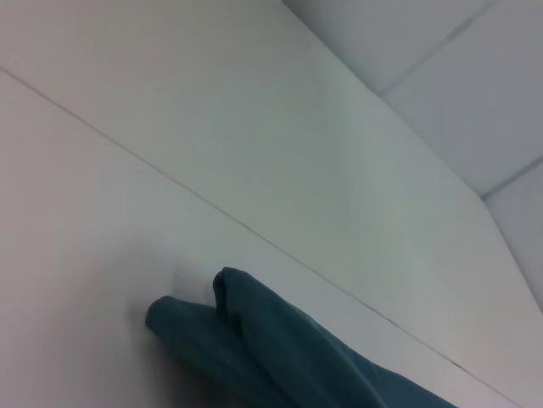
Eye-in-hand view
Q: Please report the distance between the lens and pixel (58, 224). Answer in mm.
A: 251 millimeters
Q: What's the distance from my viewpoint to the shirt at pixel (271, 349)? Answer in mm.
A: 246 millimeters
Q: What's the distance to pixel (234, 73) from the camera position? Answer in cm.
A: 51.7 centimeters
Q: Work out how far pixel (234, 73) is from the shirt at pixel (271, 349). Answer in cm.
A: 33.9 centimeters
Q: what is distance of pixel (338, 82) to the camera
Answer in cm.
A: 80.7 centimeters
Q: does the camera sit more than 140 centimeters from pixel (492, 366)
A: nope
